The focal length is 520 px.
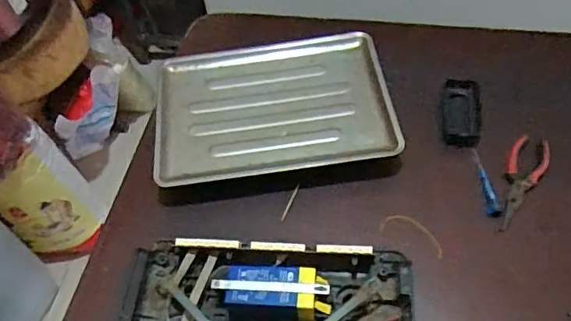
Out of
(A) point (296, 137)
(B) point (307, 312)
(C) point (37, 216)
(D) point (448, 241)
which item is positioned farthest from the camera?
(C) point (37, 216)

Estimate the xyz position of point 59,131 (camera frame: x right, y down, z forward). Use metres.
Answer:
(-0.639, -0.083, 1.485)

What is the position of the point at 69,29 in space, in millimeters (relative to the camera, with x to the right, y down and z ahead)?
(-572, -348, 1390)

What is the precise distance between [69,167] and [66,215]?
129mm

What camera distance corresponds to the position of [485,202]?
70.0cm

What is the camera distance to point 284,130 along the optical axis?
768mm

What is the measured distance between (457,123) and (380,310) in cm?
32.3

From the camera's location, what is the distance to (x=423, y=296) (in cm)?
61.9

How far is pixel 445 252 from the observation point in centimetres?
65.6

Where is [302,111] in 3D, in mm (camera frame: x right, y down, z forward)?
(25, -74, 788)

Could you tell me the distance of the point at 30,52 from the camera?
4.399ft

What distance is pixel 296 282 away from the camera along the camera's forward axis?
1.929ft

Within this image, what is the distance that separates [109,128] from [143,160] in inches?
41.13

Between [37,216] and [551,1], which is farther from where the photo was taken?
[551,1]

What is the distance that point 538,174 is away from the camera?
0.70m

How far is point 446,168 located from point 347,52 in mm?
244

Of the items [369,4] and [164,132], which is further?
[369,4]

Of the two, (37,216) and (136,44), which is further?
(136,44)

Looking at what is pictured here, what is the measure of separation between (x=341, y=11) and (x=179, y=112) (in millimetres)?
900

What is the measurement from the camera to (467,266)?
2.129ft

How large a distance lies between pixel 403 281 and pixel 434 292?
68 mm

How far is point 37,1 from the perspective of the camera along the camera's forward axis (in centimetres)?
135.5

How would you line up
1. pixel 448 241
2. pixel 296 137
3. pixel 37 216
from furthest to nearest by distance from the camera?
pixel 37 216, pixel 296 137, pixel 448 241
